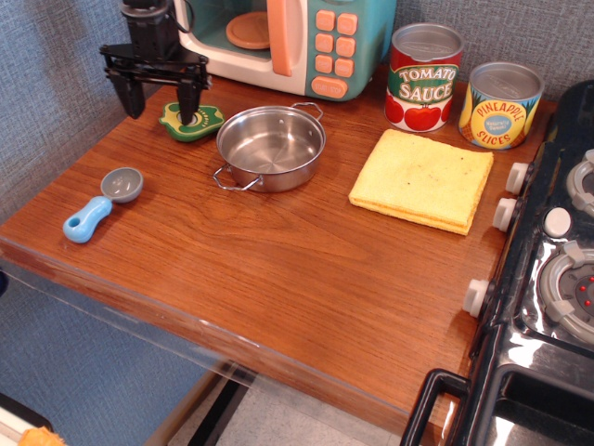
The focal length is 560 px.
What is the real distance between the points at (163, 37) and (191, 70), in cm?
3.7
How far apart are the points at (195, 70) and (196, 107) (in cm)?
4.6
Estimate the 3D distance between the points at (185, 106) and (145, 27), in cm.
7.8
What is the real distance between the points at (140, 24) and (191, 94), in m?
0.073
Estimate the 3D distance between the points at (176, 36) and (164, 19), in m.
0.033
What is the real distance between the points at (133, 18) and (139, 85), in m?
0.090
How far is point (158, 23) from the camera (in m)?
0.482
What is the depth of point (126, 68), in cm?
53.0
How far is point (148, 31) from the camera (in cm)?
48.7
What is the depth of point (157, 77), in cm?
52.5
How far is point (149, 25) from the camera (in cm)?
48.3
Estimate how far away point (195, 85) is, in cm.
52.2
